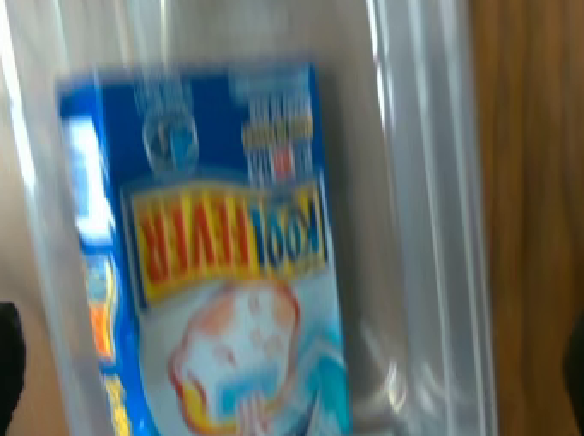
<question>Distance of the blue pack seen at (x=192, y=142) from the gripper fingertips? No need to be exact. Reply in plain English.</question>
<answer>roughly 12 cm</answer>
